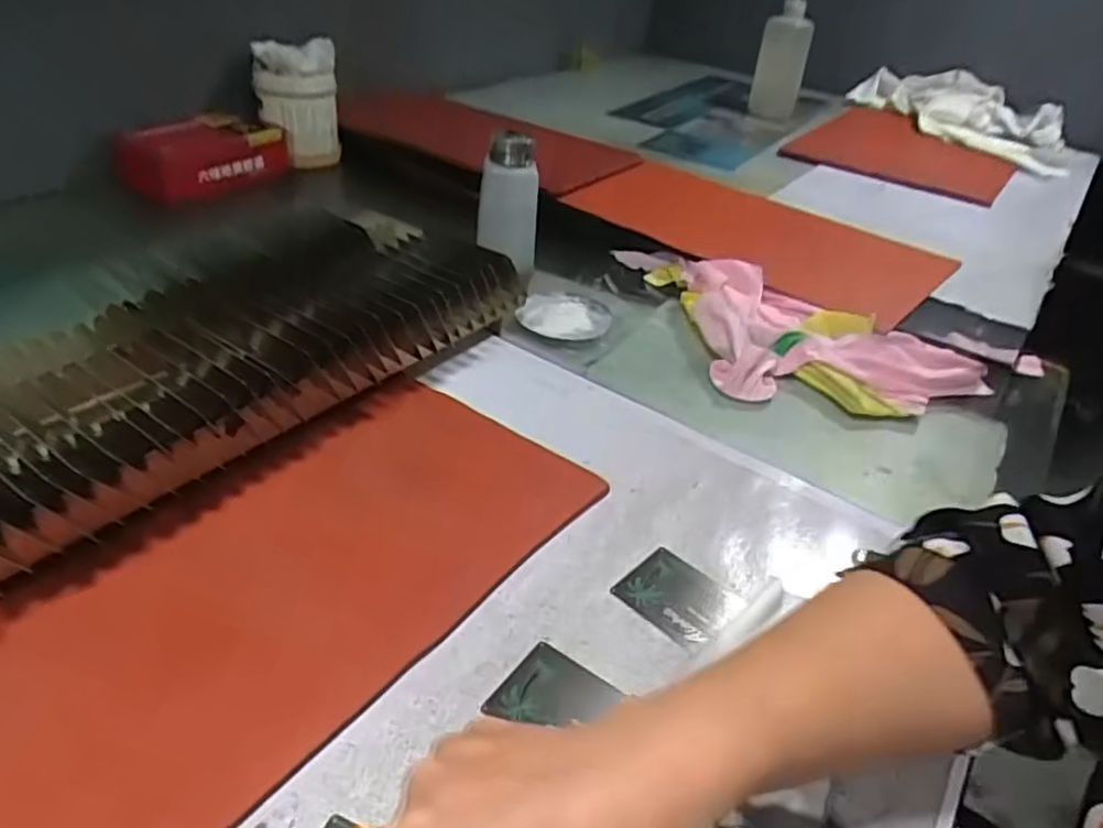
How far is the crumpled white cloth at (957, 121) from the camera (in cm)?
109.9
